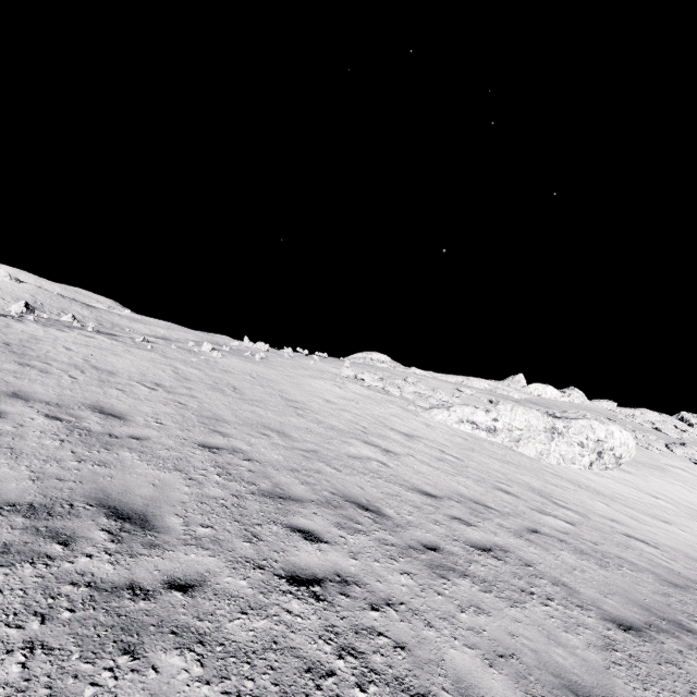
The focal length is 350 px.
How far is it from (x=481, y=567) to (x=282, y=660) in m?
4.14

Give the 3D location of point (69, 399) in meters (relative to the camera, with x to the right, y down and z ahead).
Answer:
(-6.18, 1.12, 7.71)

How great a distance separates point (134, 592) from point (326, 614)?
189 centimetres

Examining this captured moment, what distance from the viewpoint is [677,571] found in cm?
911

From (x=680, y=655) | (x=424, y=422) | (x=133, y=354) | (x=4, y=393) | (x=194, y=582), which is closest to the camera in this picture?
(x=194, y=582)

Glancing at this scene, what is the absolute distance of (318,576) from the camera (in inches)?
169

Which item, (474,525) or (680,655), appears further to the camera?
(474,525)

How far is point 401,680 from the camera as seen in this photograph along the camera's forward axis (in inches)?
125

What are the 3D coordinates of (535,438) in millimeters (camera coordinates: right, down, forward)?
(9530, 4584, 17781)

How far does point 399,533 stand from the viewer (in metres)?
6.21

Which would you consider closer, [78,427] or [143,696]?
[143,696]

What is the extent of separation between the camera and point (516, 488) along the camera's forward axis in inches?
470

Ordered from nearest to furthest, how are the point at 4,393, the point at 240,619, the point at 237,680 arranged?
the point at 237,680
the point at 240,619
the point at 4,393

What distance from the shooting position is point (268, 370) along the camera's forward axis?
18.8 meters

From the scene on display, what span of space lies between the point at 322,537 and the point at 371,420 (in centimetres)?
976

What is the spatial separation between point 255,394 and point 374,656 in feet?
35.7

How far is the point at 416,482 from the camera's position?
939 cm

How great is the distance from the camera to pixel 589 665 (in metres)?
4.20

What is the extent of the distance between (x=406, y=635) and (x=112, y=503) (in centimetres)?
388

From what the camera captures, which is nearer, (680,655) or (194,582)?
(194,582)

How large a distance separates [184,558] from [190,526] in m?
0.65

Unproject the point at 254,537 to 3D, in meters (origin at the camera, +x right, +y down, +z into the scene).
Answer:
(-1.27, 2.54, 4.69)

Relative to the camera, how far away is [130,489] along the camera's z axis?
4.92 metres
